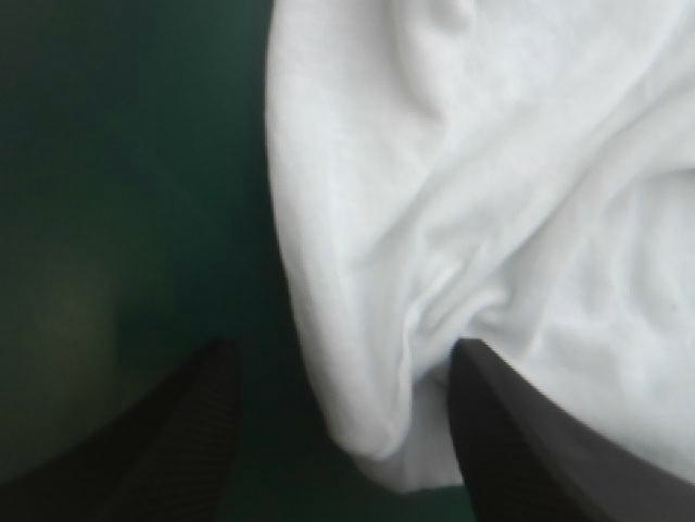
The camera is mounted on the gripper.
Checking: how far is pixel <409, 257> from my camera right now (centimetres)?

11.7 cm

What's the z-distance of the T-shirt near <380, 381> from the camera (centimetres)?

11.3 cm

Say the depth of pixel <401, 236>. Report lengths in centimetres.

11.7 cm

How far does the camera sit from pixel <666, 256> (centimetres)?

12.6 cm

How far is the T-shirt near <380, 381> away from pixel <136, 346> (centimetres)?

5.6 cm

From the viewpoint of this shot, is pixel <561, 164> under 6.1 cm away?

No

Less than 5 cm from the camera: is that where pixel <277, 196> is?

No

